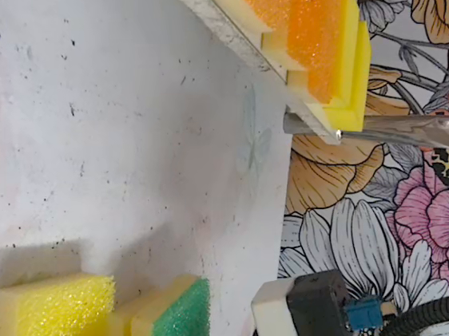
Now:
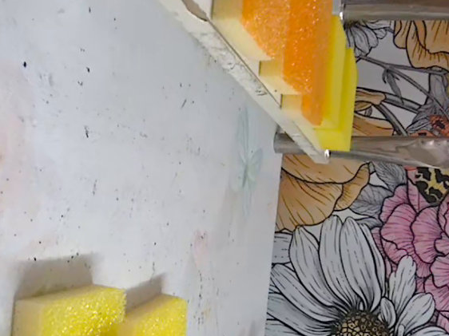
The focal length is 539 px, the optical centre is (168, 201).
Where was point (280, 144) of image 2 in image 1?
[290, 124]
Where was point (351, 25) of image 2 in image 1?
[366, 0]
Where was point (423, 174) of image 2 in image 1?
[439, 155]
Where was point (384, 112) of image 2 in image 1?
[400, 90]
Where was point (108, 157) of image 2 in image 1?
[97, 137]
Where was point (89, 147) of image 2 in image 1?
[75, 126]
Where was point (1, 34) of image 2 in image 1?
out of view
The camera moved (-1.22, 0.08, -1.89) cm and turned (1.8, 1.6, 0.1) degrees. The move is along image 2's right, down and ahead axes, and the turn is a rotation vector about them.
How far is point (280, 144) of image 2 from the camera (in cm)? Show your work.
Same point in image 1: (290, 124)
Lens distortion: small
Without the rotation = (290, 124) rotated by (-1.8, -1.6, -0.1) degrees = (274, 141)
Parallax in x = 274 - 280 = -6 px, too small to triangulate
Estimated depth ≈ 68.1 cm
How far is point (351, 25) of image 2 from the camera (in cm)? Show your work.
Same point in image 1: (366, 0)
Lens distortion: small, but non-square pixels can throw off triangulation
Estimated depth ≈ 77.9 cm
